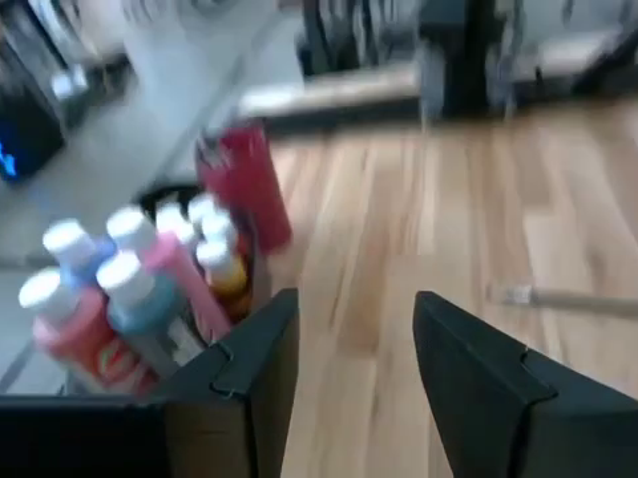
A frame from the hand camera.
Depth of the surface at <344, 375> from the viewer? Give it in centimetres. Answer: 35.8 centimetres
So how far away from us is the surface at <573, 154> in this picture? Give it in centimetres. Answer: 48.4 centimetres
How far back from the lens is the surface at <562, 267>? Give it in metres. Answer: 0.380 metres
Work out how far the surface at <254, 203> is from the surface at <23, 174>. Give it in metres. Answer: 3.326 metres
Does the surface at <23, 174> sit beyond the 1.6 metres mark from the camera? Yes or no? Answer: Yes
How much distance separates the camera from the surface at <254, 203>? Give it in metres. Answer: 0.436 metres
